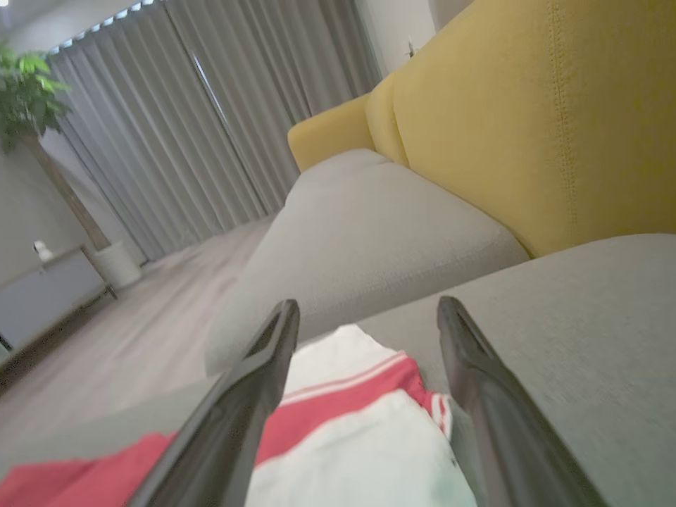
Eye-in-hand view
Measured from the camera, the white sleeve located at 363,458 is 18.1 centimetres away.
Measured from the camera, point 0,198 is 259.0 centimetres away.
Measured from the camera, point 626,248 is 31.8 centimetres away.
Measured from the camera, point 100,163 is 357.1 centimetres away.
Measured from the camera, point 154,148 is 353.8 centimetres away.
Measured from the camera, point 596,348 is 21.1 centimetres away.
